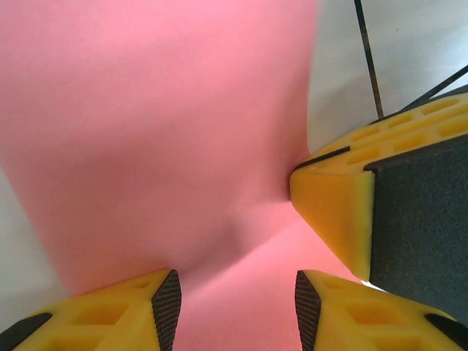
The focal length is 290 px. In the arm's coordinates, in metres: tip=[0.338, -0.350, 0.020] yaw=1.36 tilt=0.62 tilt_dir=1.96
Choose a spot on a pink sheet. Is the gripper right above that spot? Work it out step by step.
Pink sheet: pixel (153, 115)
Where the gripper would land: (221, 269)
Error right in the picture ≈ -0.023 m
Error up in the picture ≈ 0.053 m
Picture right, in the arm's axes = (cos(yaw), sin(yaw)) = (cos(1.36), sin(1.36)) = (0.209, 0.978)
Picture up, in the arm's axes = (-sin(yaw), cos(yaw)) = (-0.978, 0.209)
Move = error right * picture right + error up * picture up = -0.023 * (0.209, 0.978) + 0.053 * (-0.978, 0.209) = (-0.057, -0.011) m
Target = tip + move = (0.338, -0.350) + (-0.057, -0.011) = (0.281, -0.361) m
Length of the move = sqrt((-0.057)^2 + (-0.011)^2) = 0.058 m
Lined up (within 0.02 m)? 0.058 >= 0.02, so no
